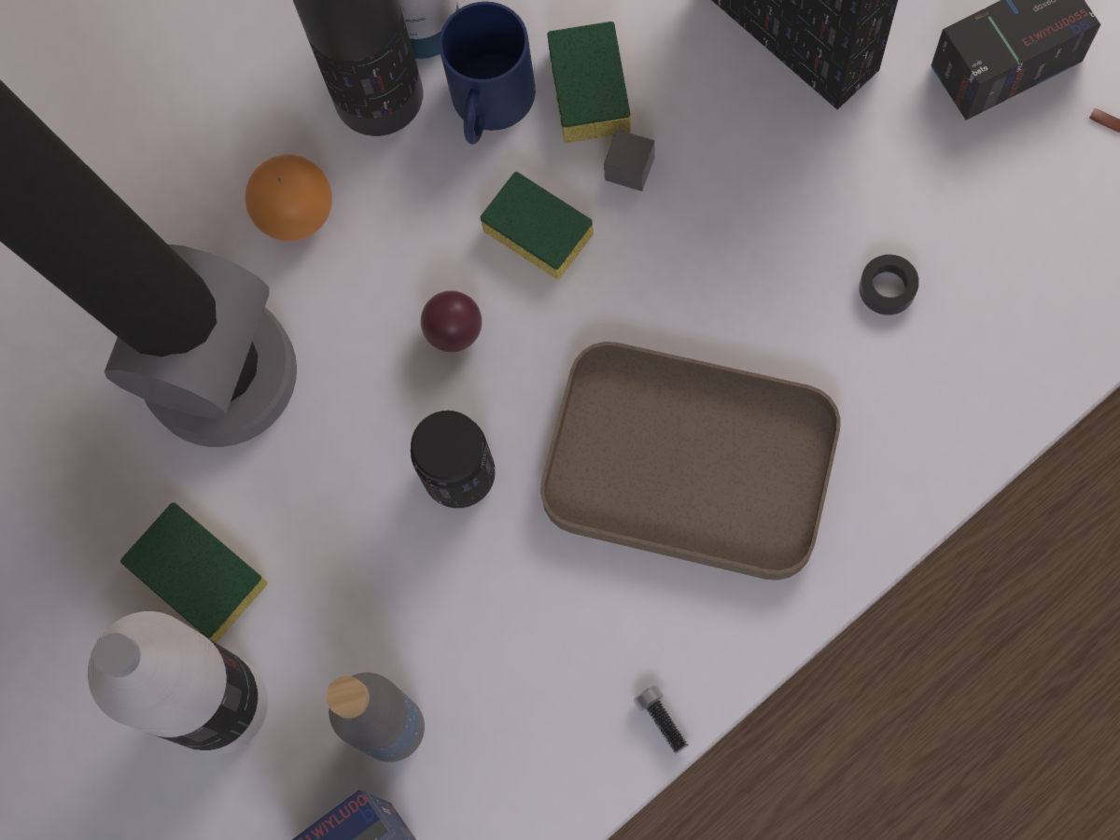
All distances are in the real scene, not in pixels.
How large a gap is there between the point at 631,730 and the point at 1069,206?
0.637 meters

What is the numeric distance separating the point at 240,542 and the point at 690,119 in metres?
0.586

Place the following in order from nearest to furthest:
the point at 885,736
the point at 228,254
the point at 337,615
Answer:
the point at 337,615 → the point at 228,254 → the point at 885,736

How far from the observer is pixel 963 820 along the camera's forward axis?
2263mm

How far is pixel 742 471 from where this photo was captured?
5.149 ft

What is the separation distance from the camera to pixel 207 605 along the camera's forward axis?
1532 mm

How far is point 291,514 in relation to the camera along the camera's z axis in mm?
1584

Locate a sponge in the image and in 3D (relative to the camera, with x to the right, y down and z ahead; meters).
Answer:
(589,81), at (0.028, -0.320, 1.642)

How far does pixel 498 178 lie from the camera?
5.460 feet

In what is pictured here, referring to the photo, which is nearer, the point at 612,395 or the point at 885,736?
the point at 612,395

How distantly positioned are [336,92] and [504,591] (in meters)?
0.488

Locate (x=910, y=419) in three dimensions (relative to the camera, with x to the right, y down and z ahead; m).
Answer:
(0.319, 0.000, 1.578)

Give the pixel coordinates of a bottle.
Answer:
(175, 684)

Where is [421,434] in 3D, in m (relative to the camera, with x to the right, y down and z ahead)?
(-0.119, 0.012, 1.490)

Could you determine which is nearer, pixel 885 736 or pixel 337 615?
pixel 337 615

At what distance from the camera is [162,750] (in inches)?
60.28

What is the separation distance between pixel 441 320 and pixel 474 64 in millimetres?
287

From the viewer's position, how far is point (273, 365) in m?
1.587

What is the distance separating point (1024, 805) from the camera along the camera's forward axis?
2.264m
